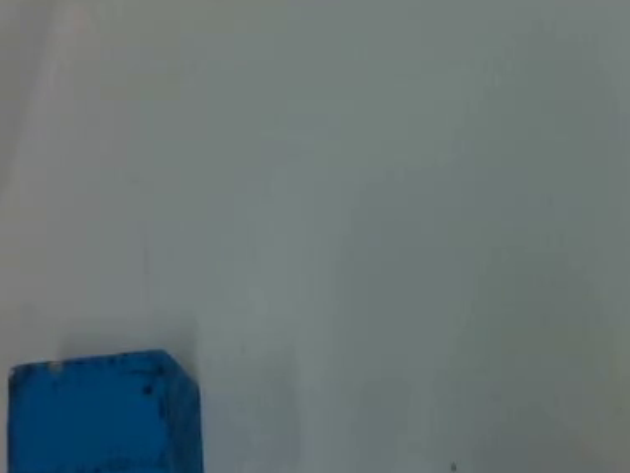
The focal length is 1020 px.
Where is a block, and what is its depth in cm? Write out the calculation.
Pixel: (106, 437)
Endpoints: (7, 448), (200, 438)
Apparent size = √((200 − 7)² + (448 − 438)²) = 193 px
Actual size ≈ 6.4 cm
Distance = focal length × actual size / apparent size = 1020 × 6.4 / 193 = 33.8 cm
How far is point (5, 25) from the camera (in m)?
0.426
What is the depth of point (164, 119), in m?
0.412
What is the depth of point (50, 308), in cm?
38.5
